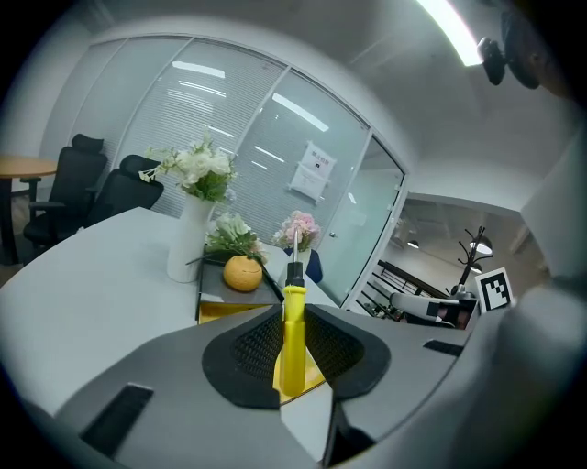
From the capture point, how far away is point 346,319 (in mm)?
78

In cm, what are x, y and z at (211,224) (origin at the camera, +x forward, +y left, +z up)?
(33.9, 21.8, 2.9)

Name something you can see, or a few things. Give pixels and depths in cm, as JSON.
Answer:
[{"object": "screwdriver", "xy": [293, 342], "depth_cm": 9.7}]

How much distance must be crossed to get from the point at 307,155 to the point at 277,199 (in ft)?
1.631

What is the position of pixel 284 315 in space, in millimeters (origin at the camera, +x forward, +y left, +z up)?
(106, 7, -67)

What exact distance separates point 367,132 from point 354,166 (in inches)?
19.53

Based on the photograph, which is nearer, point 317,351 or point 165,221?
point 317,351

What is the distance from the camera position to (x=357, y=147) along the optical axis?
1287mm

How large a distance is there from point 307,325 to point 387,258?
4754 mm

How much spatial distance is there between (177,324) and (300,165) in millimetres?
1297

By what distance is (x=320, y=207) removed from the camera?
1355 millimetres

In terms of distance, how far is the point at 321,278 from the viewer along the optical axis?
1.136 meters

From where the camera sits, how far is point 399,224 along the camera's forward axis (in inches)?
132.81

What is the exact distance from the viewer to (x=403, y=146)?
1455 millimetres

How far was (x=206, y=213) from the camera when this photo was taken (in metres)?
0.309

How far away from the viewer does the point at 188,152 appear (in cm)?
20.4

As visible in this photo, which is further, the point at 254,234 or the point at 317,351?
the point at 254,234

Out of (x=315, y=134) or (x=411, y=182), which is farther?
(x=411, y=182)
